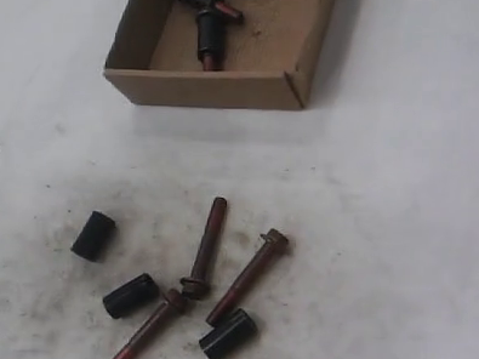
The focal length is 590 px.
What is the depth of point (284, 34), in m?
0.461
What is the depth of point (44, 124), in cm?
51.4
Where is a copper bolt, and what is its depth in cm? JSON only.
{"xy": [195, 284], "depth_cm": 38.8}
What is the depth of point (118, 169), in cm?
46.7
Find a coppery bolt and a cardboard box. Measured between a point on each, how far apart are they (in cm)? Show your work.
Coppery bolt: pixel (275, 243), depth ≈ 38.1 cm
Cardboard box: pixel (257, 78), depth ≈ 40.2 cm
Offset across the image ≈ 11.2 cm
Depth offset = 40.2 - 38.1 = 2.1 cm
Distance = √(offset across the image² + depth offset²) = √(11.2² + 2.1²) = 11.4 cm
